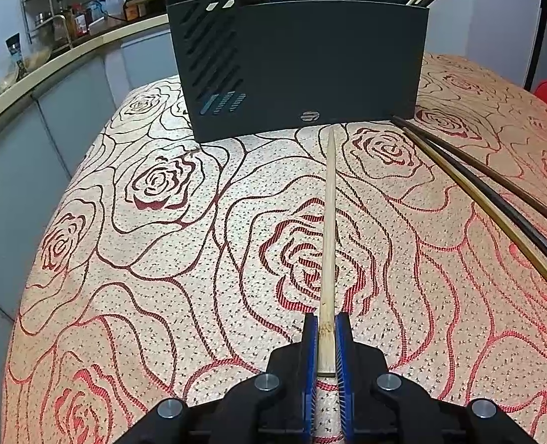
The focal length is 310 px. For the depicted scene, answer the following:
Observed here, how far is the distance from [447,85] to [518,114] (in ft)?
0.35

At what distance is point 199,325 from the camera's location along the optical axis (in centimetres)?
13.6

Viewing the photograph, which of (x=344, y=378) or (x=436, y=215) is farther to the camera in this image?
(x=436, y=215)

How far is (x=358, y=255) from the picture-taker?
0.15 m

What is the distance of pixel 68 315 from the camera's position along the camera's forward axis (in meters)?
0.15

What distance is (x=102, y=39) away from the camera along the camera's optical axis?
834 mm

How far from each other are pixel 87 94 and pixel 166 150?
0.84 m

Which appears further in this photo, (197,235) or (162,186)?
(162,186)

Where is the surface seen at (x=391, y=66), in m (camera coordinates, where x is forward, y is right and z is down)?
(0.226, 0.096, -0.137)

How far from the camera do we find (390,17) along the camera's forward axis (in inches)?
7.63

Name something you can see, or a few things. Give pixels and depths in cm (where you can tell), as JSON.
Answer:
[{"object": "black utensil holder", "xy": [303, 63], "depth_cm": 22.2}, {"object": "kitchen counter", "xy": [24, 83]}, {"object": "light bamboo chopstick", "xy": [329, 227], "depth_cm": 17.1}, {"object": "rose-patterned cloth", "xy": [173, 267], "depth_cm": 16.4}]

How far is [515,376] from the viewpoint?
0.299 ft

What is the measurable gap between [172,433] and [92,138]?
1031 mm

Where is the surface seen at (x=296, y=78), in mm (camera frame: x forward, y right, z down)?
(232, 15, -118)

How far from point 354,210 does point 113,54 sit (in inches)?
44.91

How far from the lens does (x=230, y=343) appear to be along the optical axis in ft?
0.42

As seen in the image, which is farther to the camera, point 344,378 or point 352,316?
point 352,316

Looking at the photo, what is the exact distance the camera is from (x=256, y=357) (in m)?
0.12
